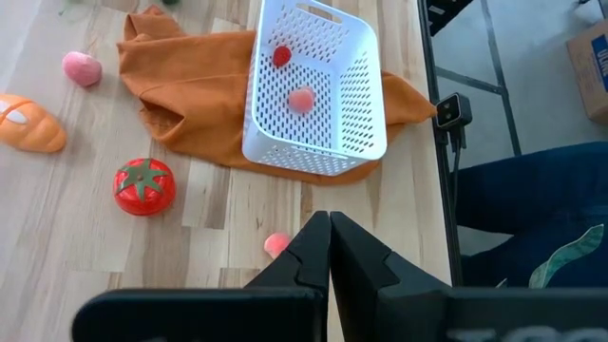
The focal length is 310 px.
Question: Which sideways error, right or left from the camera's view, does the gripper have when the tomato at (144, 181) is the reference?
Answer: Right

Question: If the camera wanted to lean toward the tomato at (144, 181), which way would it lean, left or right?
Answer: Left

